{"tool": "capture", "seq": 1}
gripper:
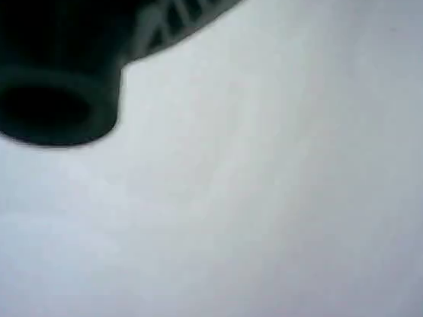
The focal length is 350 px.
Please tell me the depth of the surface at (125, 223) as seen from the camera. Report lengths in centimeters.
25.4cm
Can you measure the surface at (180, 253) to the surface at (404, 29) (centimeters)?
22.2cm
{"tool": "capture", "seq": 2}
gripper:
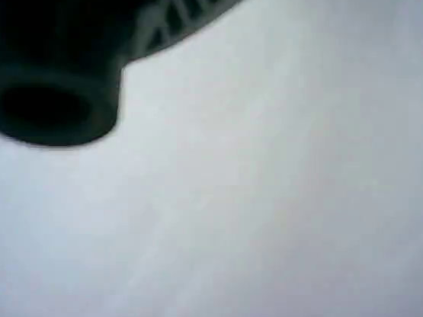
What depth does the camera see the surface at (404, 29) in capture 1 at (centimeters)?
23.7cm
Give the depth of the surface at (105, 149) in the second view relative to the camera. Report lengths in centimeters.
24.5cm
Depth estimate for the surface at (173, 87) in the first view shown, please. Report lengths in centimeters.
23.9cm
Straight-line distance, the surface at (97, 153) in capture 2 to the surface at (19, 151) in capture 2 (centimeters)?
5.3cm
